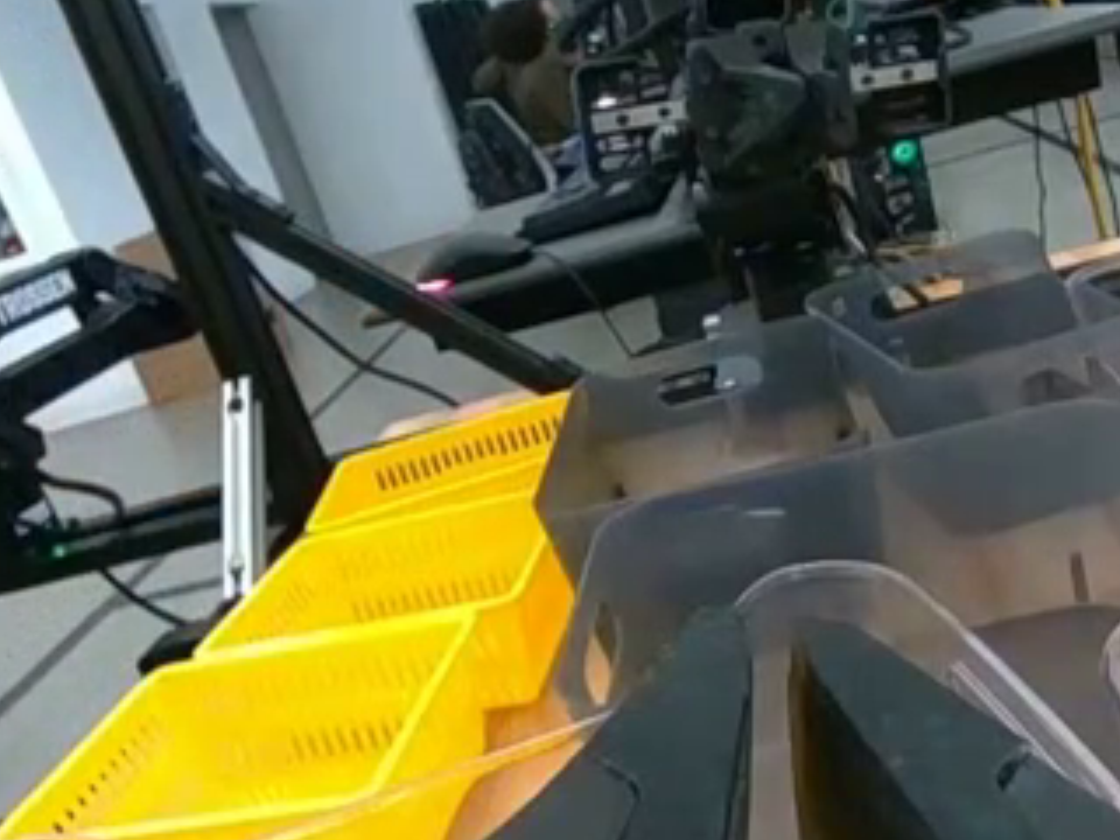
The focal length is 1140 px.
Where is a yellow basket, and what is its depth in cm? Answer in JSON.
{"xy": [246, 743], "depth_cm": 48.2}
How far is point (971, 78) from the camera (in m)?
1.019
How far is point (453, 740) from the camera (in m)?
0.416
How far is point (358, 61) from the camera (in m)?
5.392
